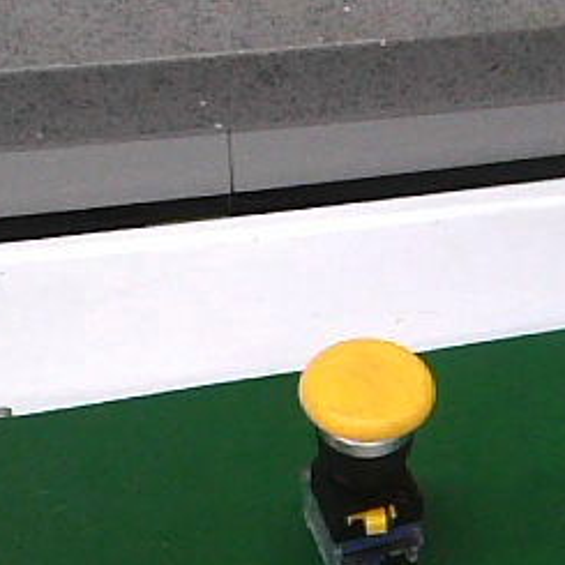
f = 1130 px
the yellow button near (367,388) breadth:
37 millimeters
